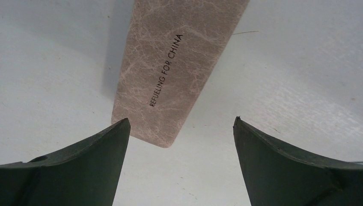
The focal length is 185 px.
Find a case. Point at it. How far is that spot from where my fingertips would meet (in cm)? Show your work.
Where the fingertips would meet: pixel (180, 124), depth ~ 14.9 cm
Case: pixel (180, 64), depth ~ 13.2 cm
Forward = object depth - fingertip depth = 13.2 - 14.9 = -1.7 cm
Right of the fingertips ~ -0.1 cm
Down from the fingertips ~ -4.4 cm
Straight-line distance = sqrt(forward**2 + right**2 + down**2) = sqrt((-1.7)**2 + (-0.1)**2 + (-4.4)**2) = 4.7 cm
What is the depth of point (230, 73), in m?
0.17
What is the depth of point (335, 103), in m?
0.17
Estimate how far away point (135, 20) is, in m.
0.12
